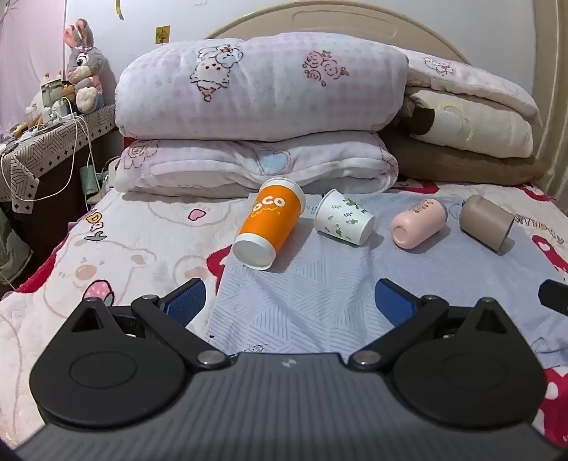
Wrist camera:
Input: Say the depth of the white leaf-print cup @ (342,218). Use m. Digits only.
Output: 0.401
Input: Farther one, pixel (458,116) or the taupe cup @ (484,221)?
Output: pixel (458,116)
Input: Is the separation between pixel (452,215) and the camera under 0.3 m? Reply YES or NO.
Output: NO
Input: I want to know how far the light blue cloth @ (301,294) is from the camera. Use m. Digits only.
Output: 0.339
Input: Along the viewing direction, how far away is the pink cup @ (419,221) in m? Digits only.
Output: 0.385
Input: Need depth of the orange cup @ (270,223) from the camera. Use m. Digits only.
Output: 0.375
Input: For this photo, is pixel (431,218) or pixel (145,45) closer to the camera?
Output: pixel (431,218)
